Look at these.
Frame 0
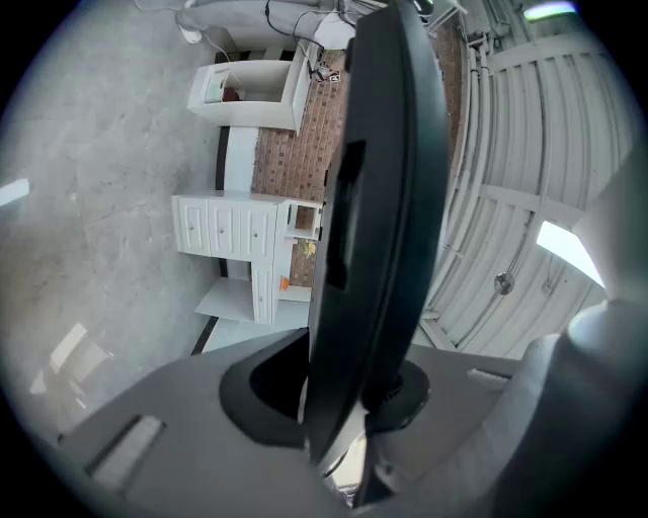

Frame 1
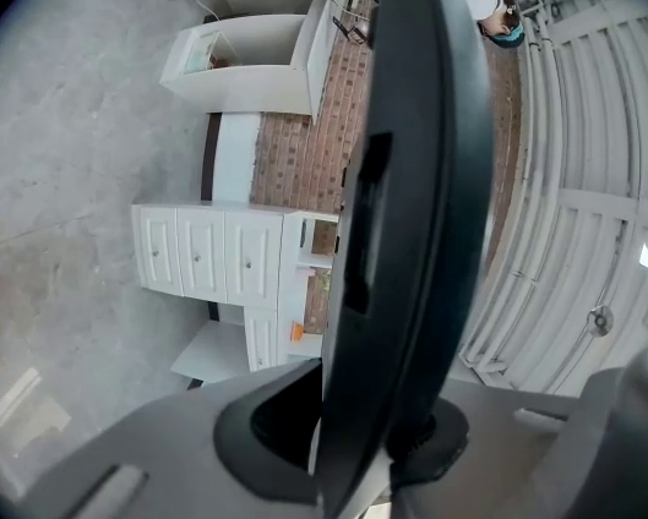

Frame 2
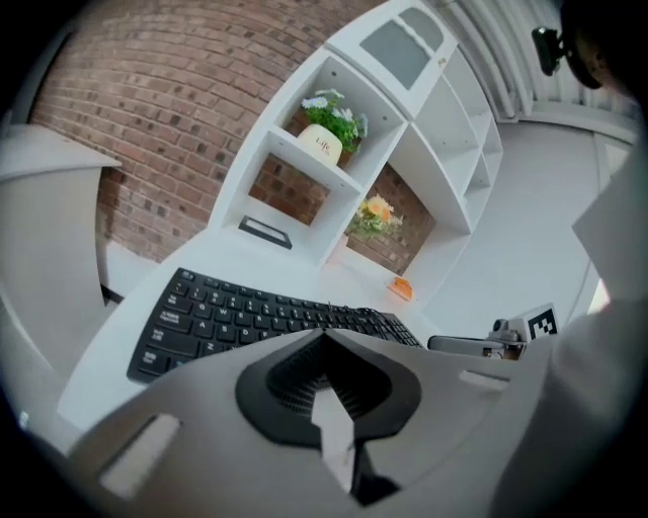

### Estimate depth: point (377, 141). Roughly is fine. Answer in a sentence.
Measured from the camera, point (377, 141) is 0.4 meters away.

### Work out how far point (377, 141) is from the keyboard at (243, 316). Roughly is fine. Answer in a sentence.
distance from point (377, 141) to the keyboard at (243, 316) is roughly 0.5 meters

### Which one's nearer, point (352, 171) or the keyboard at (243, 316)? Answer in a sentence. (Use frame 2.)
Comparing point (352, 171) with the keyboard at (243, 316), the nearer to the camera is the keyboard at (243, 316).

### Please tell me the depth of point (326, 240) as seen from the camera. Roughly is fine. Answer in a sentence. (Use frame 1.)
Measured from the camera, point (326, 240) is 1.3 meters away.

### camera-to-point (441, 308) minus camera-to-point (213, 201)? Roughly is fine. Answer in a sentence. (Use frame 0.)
Relative to the camera, point (441, 308) is deeper than point (213, 201) by 1.1 meters.

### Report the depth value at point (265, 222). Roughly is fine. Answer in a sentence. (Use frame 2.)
The distance from the camera to point (265, 222) is 0.5 meters.

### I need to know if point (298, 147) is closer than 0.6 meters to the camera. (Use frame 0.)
No.

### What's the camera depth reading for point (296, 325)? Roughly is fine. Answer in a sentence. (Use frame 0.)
The depth of point (296, 325) is 1.3 meters.

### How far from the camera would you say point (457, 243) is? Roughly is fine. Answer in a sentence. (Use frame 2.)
The distance from the camera to point (457, 243) comes out to 0.7 meters.

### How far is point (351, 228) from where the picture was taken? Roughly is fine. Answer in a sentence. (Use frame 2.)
Along the camera's viewing axis, point (351, 228) is 0.5 meters out.

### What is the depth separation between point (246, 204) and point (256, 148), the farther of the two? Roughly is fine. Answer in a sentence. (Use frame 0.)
The depth of point (256, 148) exceeds that of point (246, 204) by 0.4 meters.

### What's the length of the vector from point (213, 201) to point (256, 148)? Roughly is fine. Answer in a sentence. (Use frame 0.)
The 3D distance between point (213, 201) and point (256, 148) comes to 0.8 meters.

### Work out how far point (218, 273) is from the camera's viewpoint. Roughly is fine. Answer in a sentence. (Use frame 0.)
The range from the camera to point (218, 273) is 1.5 meters.

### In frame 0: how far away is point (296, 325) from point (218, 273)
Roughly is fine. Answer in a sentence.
The straight-line distance between point (218, 273) and point (296, 325) is 1.1 meters.

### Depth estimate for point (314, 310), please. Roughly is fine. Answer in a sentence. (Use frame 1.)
Point (314, 310) lies at roughly 1.5 meters from the camera.

